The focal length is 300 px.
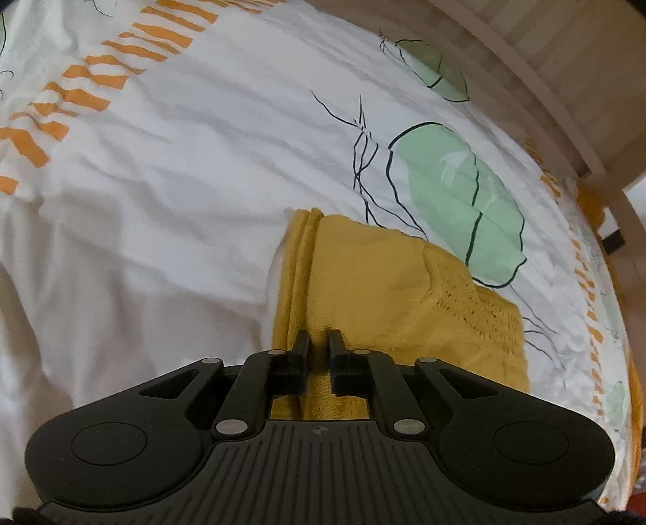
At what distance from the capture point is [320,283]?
6.26 inches

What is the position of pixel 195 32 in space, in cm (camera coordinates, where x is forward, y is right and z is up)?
(23.7, -14.0, 26.6)

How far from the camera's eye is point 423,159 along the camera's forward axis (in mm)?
324

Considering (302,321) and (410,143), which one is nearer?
(302,321)

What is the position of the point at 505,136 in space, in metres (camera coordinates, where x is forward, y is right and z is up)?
(0.575, 0.449, 0.322)

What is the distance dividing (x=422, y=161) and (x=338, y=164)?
0.126m

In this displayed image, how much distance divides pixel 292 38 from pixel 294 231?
268 mm

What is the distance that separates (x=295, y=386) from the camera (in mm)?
96

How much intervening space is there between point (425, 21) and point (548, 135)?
623mm

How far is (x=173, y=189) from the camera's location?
0.537 ft

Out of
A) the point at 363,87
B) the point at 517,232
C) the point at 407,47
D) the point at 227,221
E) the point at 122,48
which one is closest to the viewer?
the point at 227,221

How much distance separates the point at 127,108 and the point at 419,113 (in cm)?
32.9

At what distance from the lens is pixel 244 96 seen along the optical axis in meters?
0.237

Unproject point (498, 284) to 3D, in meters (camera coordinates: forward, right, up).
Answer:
(0.290, 0.196, -0.017)

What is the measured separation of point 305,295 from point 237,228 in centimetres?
5.8

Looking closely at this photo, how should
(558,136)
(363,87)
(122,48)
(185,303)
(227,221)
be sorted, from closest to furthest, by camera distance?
(185,303), (227,221), (122,48), (363,87), (558,136)

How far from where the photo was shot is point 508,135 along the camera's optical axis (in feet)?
2.019

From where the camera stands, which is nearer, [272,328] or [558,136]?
[272,328]

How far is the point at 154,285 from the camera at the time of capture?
0.443 feet

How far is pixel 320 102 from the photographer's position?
0.933ft

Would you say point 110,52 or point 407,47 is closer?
point 110,52

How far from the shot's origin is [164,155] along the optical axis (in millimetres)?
169

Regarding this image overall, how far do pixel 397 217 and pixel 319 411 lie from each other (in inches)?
7.47
